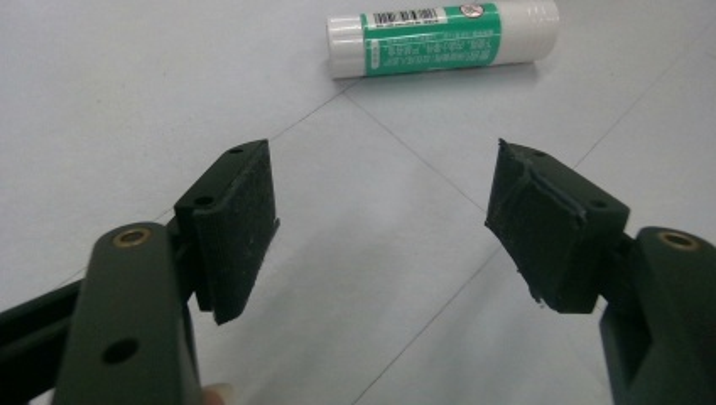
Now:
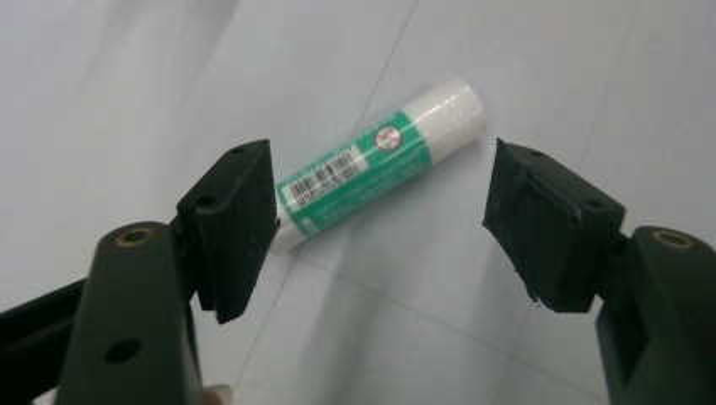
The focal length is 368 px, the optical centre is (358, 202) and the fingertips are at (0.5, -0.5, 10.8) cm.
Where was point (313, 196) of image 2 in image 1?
[390, 24]
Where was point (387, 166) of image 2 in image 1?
[462, 28]
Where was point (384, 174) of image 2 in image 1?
[456, 35]
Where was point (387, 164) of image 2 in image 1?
[463, 26]
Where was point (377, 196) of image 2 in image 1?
[439, 62]
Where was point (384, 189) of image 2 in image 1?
[448, 56]
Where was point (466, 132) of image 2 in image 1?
[535, 42]
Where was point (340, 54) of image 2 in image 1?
out of view
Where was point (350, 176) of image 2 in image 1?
[428, 23]
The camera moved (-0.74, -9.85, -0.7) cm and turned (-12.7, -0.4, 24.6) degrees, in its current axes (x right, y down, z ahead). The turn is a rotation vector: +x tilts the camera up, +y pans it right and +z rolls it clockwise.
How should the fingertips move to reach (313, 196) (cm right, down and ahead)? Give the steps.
Same point in image 1: (390, 24)
Lens distortion: small
With the camera's turn undone = (390, 24) rotated by (12.7, 0.4, -24.6) degrees = (290, -85)
Disparity in y = -85 - 196 = -281 px
Pixels from centre = -85 - 202 = -287 px
Depth = (focal length * move down - pixels from centre * move ahead) / disparity = (368 * (-9.85) - (-287) * (-0.7)) / (-281) = (-3624.8 - 200.9) / (-281) = -3825.7 / (-281) = 13.6 cm
Right of the camera = (x - centre x) * depth / focal length = (313 - 358) * 13.6 / 368 = -1.7 cm
Down from the camera = (y - centre y) * depth / focal length = (196 - 202) * 13.6 / 368 = -0.2 cm
From the fingertips = (right, down, depth) - fingertips = (-1.7, -0.2, 13.6) - (0.5, -0.5, 10.8) = (-2.2, 0.3, 2.8) cm
Between the fingers? no
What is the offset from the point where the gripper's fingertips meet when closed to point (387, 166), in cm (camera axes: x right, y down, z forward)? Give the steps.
Same point in image 1: (462, 28)
Lens distortion: small
With the camera's turn undone = (462, 28) rotated by (12.7, 0.4, -24.6) degrees = (367, -119)
Disparity in y = -119 - 166 = -285 px
Pixels from centre = -119 - 202 = -321 px
Depth = (focal length * move down - pixels from centre * move ahead) / disparity = (368 * (-9.85) - (-321) * (-0.7)) / (-285) = (-3624.8 - 224.7) / (-285) = -3849.5 / (-285) = 13.5 cm
Right of the camera = (x - centre x) * depth / focal length = (387 - 358) * 13.5 / 368 = 1.1 cm
Down from the camera = (y - centre y) * depth / focal length = (166 - 202) * 13.5 / 368 = -1.3 cm
From the fingertips = (right, down, depth) - fingertips = (1.1, -1.3, 13.5) - (0.5, -0.5, 10.8) = (0.6, -0.8, 2.7) cm
Between the fingers? no
